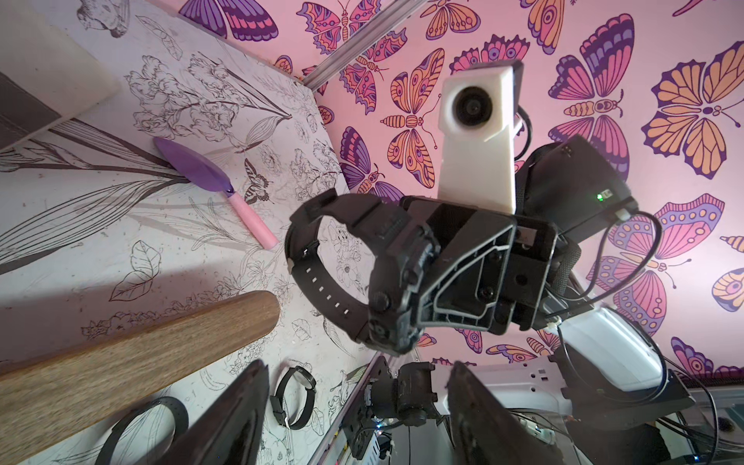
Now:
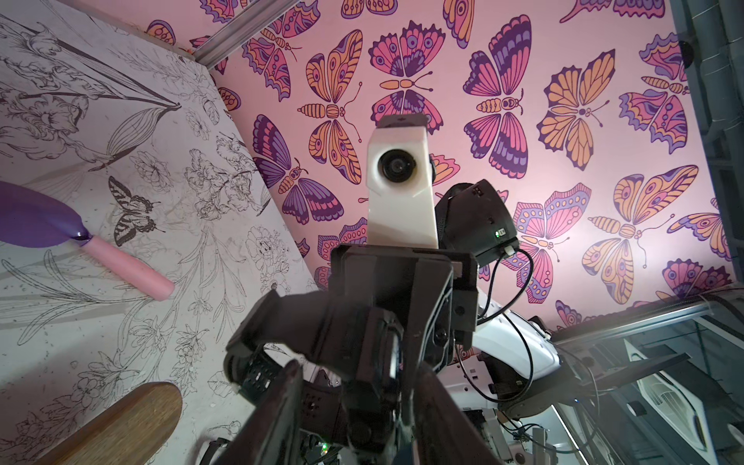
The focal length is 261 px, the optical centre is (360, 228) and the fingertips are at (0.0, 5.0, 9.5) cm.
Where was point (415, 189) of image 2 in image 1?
[489, 131]
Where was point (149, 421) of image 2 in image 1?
[260, 312]
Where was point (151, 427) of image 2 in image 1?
[261, 317]
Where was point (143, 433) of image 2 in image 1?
[256, 319]
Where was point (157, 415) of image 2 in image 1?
[265, 311]
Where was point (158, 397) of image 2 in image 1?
[266, 299]
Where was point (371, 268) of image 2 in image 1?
[432, 210]
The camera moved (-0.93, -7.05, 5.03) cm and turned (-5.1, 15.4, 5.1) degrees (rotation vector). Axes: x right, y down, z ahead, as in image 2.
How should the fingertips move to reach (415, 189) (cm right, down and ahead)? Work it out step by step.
Match in image 1: (489, 131)
Lens distortion: small
Without the rotation = (489, 131) rotated by (5.1, -15.4, -5.1) degrees = (404, 106)
Parallax in y = 106 - 189 = -83 px
Pixels from centre = 106 - 228 = -122 px
Depth = (focal length * move down - pixels from centre * move ahead) / parallax = (261 * (-7.05) - (-122) * 5.03) / (-83) = (-1840.05 - (-613.66)) / (-83) = -1226.39 / (-83) = 14.8 cm
Right of the camera = (x - centre x) * depth / focal length = (415 - 360) * 14.8 / 261 = 3.1 cm
Down from the camera = (y - centre y) * depth / focal length = (189 - 228) * 14.8 / 261 = -2.2 cm
Offset = (right, down, depth) - fingertips = (3.1, -2.2, 14.8) - (0.0, 5.0, 9.5) = (3.1, -7.2, 5.3) cm
Would closing now pinch that exact spot? no
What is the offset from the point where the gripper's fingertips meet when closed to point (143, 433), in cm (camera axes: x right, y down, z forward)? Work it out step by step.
Match in image 1: (256, 319)
Lens distortion: small
Without the rotation = (256, 319) rotated by (5.1, -15.4, -5.1) degrees = (177, 319)
Parallax in y = 319 - 433 = -114 px
Pixels from centre = 319 - 228 = 91 px
Depth = (focal length * move down - pixels from centre * move ahead) / parallax = (261 * (-7.05) - 91 * 5.03) / (-114) = (-1840.05 - 457.73) / (-114) = -2297.78 / (-114) = 20.2 cm
Right of the camera ~ -16.8 cm
Down from the camera ~ 15.0 cm
Offset = (right, down, depth) - fingertips = (-16.8, 15.0, 20.2) - (0.0, 5.0, 9.5) = (-16.8, 10.0, 10.7) cm
Would closing now pinch that exact spot? no
